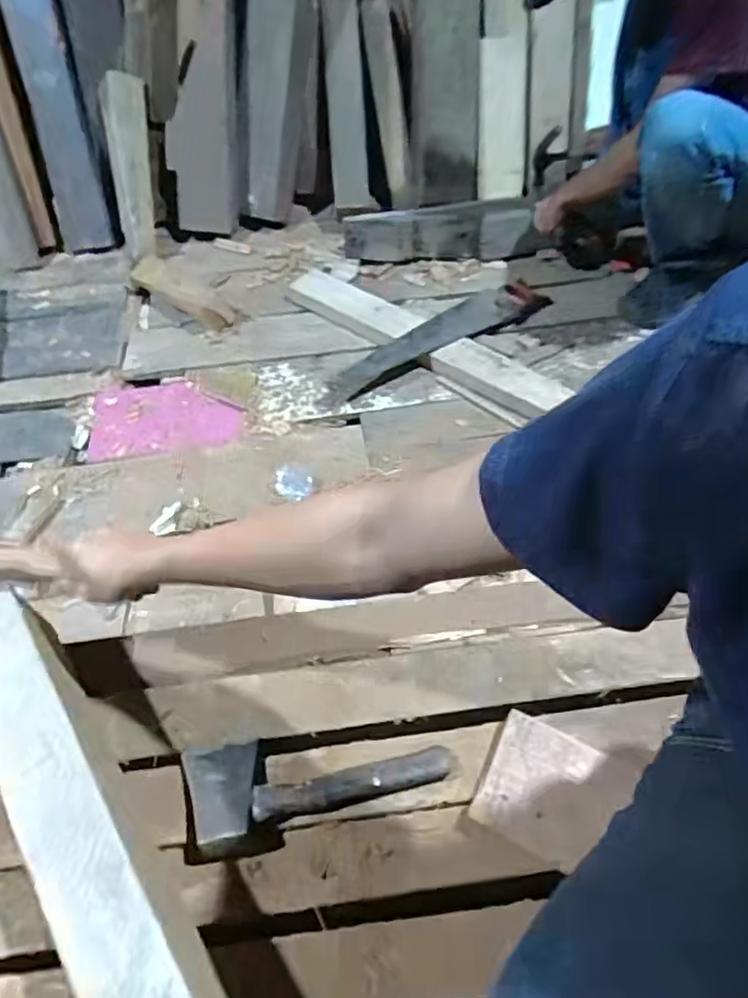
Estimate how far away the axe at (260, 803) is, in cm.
64.6
